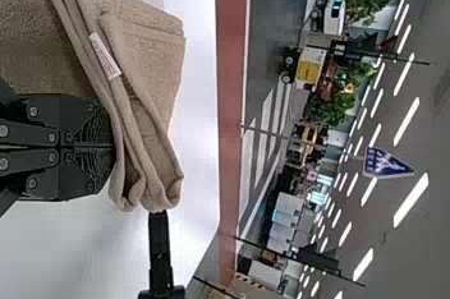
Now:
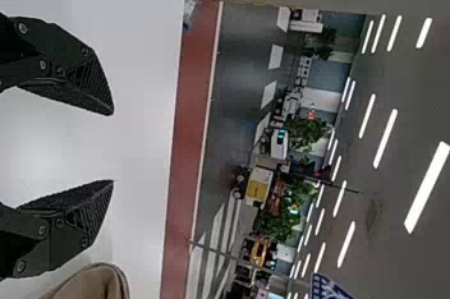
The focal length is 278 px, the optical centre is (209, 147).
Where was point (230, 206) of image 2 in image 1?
[279, 91]
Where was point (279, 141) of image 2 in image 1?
[334, 13]
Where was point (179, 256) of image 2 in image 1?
[232, 142]
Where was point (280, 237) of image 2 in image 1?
[332, 121]
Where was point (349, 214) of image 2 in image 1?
[414, 89]
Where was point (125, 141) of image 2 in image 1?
out of view
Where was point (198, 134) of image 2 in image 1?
[241, 9]
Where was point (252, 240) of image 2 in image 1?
[303, 126]
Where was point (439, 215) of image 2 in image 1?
out of view
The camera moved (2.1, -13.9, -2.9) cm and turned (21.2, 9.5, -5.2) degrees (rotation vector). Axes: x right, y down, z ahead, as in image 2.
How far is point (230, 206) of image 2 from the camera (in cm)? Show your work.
In image 1: (279, 91)
Lens distortion: small
Without the rotation = (279, 91) rotated by (-21.2, -9.5, 5.2) degrees = (231, 200)
Parallax in y = 200 - 206 = -6 px, too small to triangulate
Estimated depth: about 583.8 cm
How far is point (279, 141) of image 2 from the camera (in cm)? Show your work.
In image 1: (334, 13)
Lens distortion: small
Without the rotation = (334, 13) rotated by (-21.2, -9.5, 5.2) degrees = (279, 137)
Parallax in y = 137 - 141 = -4 px, too small to triangulate
Estimated depth: about 733.6 cm
